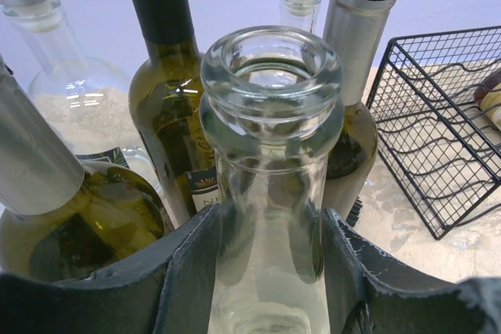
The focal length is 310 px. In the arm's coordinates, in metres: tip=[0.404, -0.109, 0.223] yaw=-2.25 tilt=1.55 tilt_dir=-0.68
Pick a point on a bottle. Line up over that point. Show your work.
Bottle: pixel (84, 215)
Going straight down, the gripper lands at: (263, 323)
Gap right in the image ≈ -0.081 m
Gap up in the image ≈ -0.009 m (measured in the arm's xy plane; from this camera angle, the point appears above the landing spot)
Image right, in the arm's axes = (cos(yaw), sin(yaw)) = (cos(-2.25), sin(-2.25)) = (-0.628, -0.778)
Image up, in the arm's axes = (-sin(yaw), cos(yaw)) = (0.778, -0.628)
Move = gap right × image right + gap up × image up = -0.081 × (-0.628, -0.778) + (-0.009) × (0.778, -0.628) = (0.044, 0.069) m
New position = tip + move = (0.404, -0.109) + (0.044, 0.069) = (0.448, -0.040) m
Length of the move = √(0.044² + 0.069²) = 0.082 m
Lined up already (within 0.02 m)? 0.082 ≥ 0.02, so no
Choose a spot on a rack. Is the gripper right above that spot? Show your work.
Rack: pixel (451, 160)
Going straight down, the gripper lands at: (263, 323)
Gap right in the image ≈ 0.262 m
Gap up in the image ≈ 0.220 m
Image right, in the arm's axes = (cos(yaw), sin(yaw)) = (cos(-2.25), sin(-2.25)) = (-0.628, -0.778)
Image up, in the arm's axes = (-sin(yaw), cos(yaw)) = (0.778, -0.628)
Move = gap right × image right + gap up × image up = 0.262 × (-0.628, -0.778) + 0.220 × (0.778, -0.628) = (0.007, -0.342) m
New position = tip + move = (0.404, -0.109) + (0.007, -0.342) = (0.411, -0.451) m
Length of the move = √(0.007² + (-0.342)²) = 0.342 m
Lined up (within 0.02 m)? 0.342 ≥ 0.02, so no
